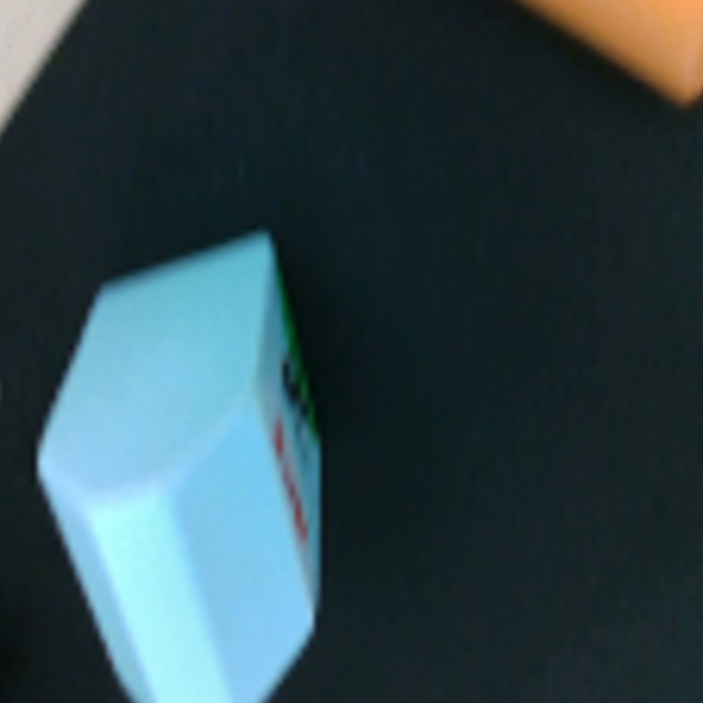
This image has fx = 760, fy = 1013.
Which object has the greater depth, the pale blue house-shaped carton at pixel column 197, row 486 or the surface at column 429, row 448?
surface at column 429, row 448
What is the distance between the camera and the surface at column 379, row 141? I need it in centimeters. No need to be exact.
18
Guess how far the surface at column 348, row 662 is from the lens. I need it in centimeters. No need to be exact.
24
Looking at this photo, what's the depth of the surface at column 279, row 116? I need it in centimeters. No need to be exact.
18
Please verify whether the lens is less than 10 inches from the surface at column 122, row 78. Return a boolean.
true
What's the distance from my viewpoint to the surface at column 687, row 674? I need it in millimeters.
241
